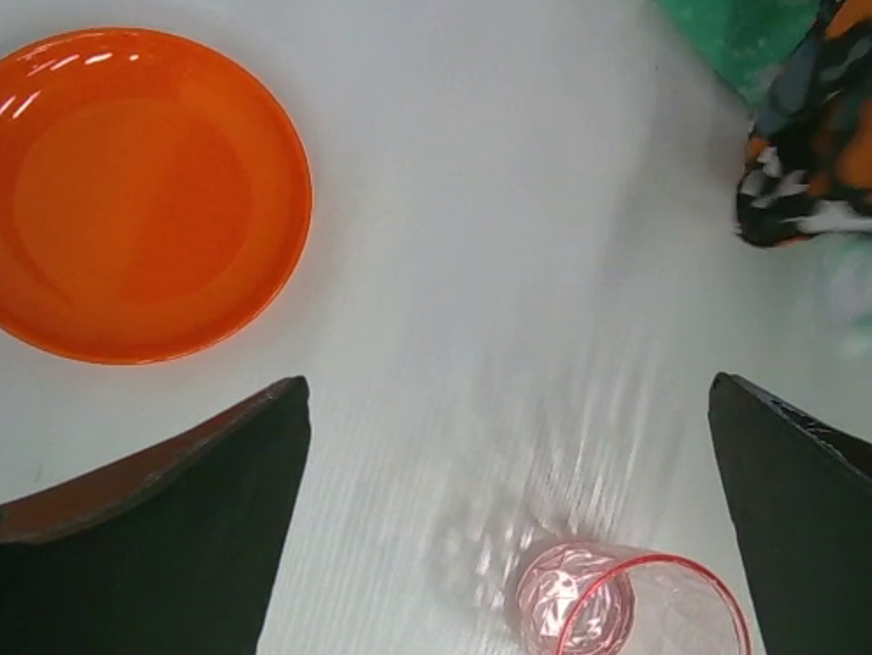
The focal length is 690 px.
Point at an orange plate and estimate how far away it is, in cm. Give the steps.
Location: (125, 188)
Endpoints: (130, 28), (130, 364)
Size in the image = 364 - 28 = 336 px
Physical size ≈ 15.2 cm
Depth = focal length * physical size / size in the image = 690 * 15.2 / 336 = 31.2 cm
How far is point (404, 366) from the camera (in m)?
0.337
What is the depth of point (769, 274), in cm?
40.4
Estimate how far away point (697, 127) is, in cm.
40.4
